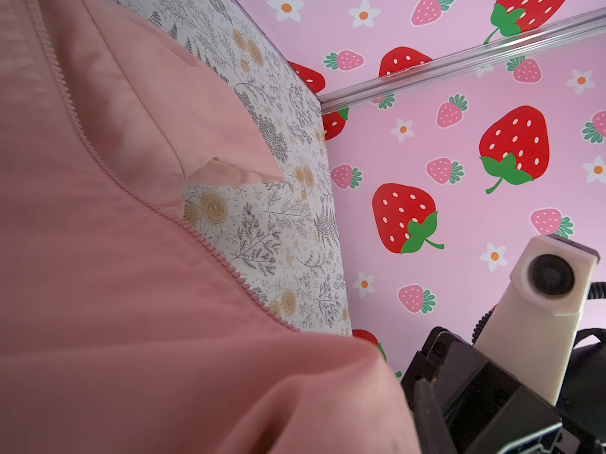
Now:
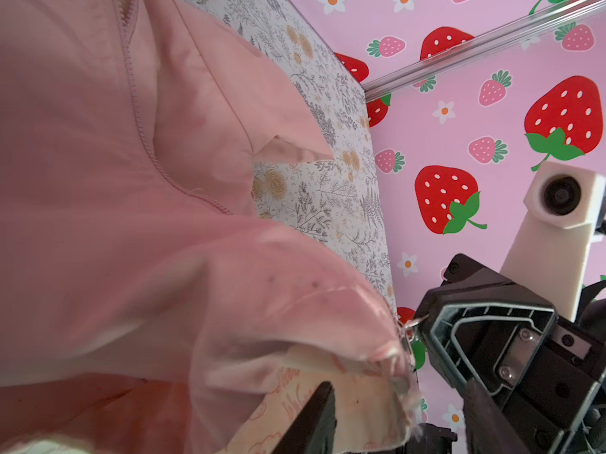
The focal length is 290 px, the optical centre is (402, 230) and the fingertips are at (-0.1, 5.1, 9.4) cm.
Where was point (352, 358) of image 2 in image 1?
out of view
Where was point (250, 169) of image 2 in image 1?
[180, 194]
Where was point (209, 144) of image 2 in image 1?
[128, 165]
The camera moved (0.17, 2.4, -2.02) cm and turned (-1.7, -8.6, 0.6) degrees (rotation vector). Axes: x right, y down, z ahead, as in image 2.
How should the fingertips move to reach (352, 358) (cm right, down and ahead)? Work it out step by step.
Match in image 1: out of view, so can't triangulate
Depth by eye ≈ 9.4 cm
Right of the camera ≈ -1.6 cm
Down from the camera ≈ 3.9 cm
Offset = (right, down, depth) − fingertips = (-1.6, 3.9, 9.4) − (-0.1, 5.1, 9.4) = (-1.5, -1.2, 0.0) cm
Would the fingertips close on that exact spot? maybe
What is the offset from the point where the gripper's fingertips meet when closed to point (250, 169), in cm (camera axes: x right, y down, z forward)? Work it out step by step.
Match in image 1: (180, 194)
Lens distortion: small, but non-square pixels can throw off triangulation
Depth by eye ≈ 28.5 cm
Right of the camera ≈ -14.9 cm
Down from the camera ≈ -5.7 cm
Offset = (right, down, depth) − fingertips = (-14.9, -5.7, 28.5) − (-0.1, 5.1, 9.4) = (-14.8, -10.8, 19.1) cm
Would the fingertips close on that exact spot? no
